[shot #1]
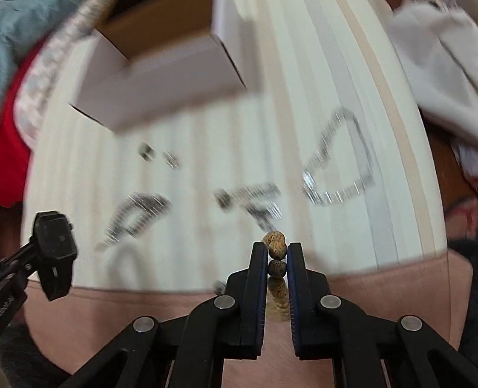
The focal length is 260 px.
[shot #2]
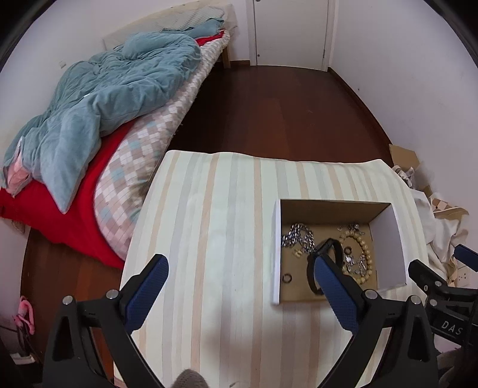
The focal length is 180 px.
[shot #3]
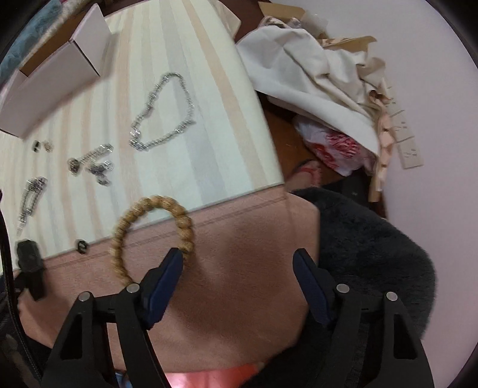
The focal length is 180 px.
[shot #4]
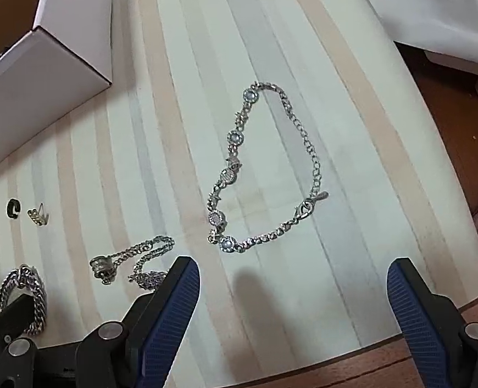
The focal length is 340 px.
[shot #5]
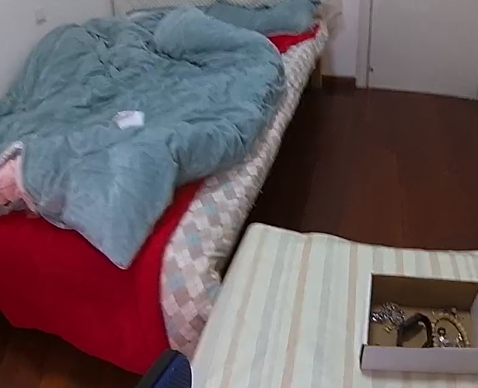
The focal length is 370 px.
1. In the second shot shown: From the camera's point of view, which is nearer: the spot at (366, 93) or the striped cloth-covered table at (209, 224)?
The striped cloth-covered table at (209, 224).
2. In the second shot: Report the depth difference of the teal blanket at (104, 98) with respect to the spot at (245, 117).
-850 mm.
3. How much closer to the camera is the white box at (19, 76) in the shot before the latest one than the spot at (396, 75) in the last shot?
2105 mm.
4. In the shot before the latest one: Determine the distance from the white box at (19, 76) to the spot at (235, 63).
130 mm.
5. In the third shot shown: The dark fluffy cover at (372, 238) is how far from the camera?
161 mm.
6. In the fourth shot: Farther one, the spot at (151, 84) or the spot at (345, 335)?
The spot at (151, 84).
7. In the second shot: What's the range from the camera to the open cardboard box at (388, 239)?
198 mm.
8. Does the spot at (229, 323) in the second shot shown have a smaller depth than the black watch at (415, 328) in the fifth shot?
Yes.
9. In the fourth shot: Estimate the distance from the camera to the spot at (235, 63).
173 mm.
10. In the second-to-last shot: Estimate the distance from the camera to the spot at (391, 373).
120 mm.
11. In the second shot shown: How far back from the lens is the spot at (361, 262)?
227 mm.
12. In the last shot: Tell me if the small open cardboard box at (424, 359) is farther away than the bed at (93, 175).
No.
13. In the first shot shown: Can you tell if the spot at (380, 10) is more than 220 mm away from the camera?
Yes.
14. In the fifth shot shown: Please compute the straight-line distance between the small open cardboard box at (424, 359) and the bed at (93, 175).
638 mm.
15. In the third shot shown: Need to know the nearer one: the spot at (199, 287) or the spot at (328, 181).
The spot at (199, 287).
